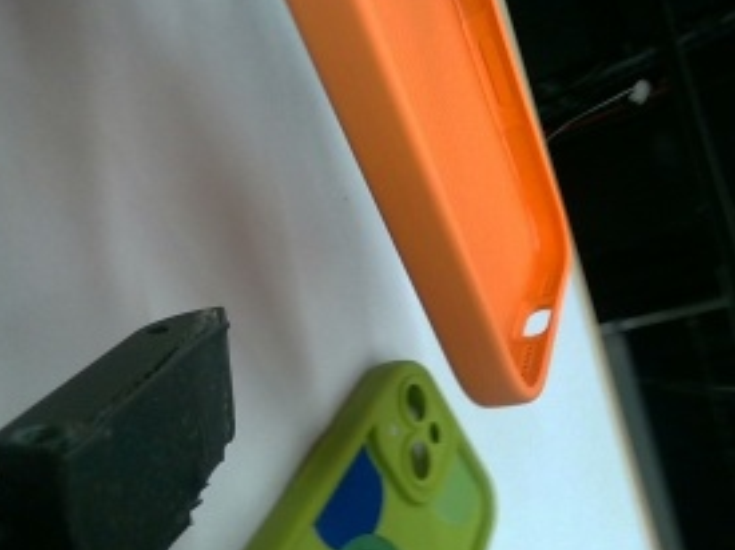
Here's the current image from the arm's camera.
- Which object has the greater depth, the point at (x=86, y=196) or the green phone case near (x=375, y=527)?
A) the green phone case near (x=375, y=527) B) the point at (x=86, y=196)
- A
- Between the point at (x=396, y=351) and the point at (x=506, y=489), which is further from where the shot was taken?
A) the point at (x=396, y=351) B) the point at (x=506, y=489)
- B
- Depth check: which is nearer the camera, the point at (x=586, y=377) or the point at (x=20, y=4)?
A) the point at (x=586, y=377) B) the point at (x=20, y=4)
- B
- Determine whether the point at (x=252, y=137) is positioned at a distance of less than 3 inches from the camera.
A) No B) Yes
- A
- Tell me the distance from the viewpoint to the point at (x=722, y=206).
A) 54.9 inches B) 76.9 inches C) 39.2 inches D) 107.7 inches
- C
